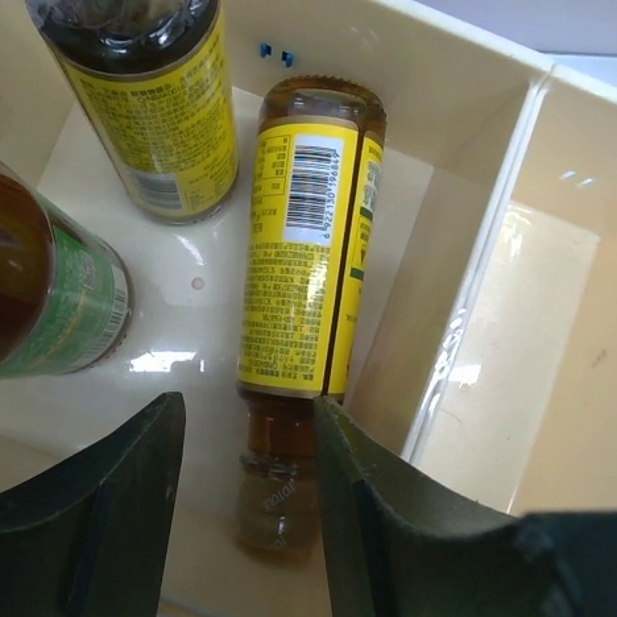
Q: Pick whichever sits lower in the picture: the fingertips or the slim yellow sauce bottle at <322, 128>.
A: the fingertips
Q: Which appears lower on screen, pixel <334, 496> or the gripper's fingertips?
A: pixel <334, 496>
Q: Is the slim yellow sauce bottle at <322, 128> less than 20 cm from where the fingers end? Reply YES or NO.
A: YES
